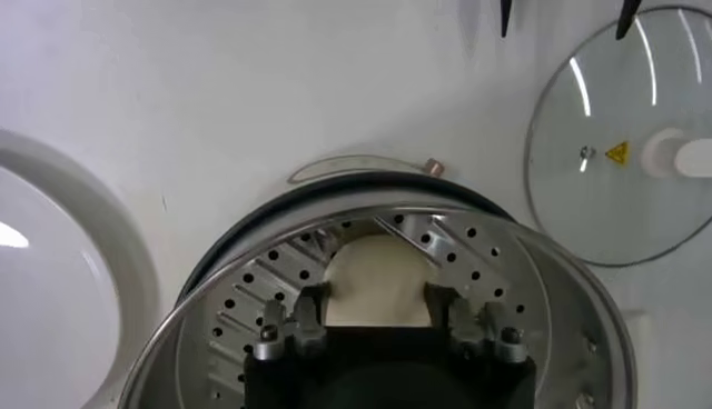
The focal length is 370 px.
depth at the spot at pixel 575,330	25.4 centimetres
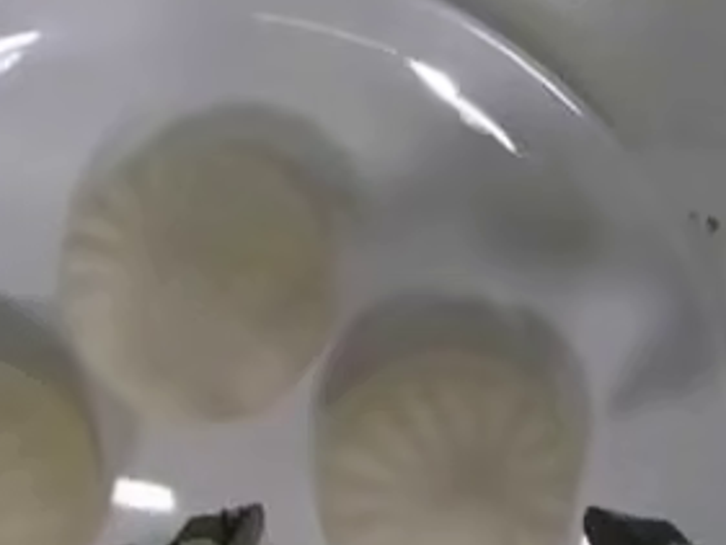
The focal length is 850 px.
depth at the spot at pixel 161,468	26.0 centimetres
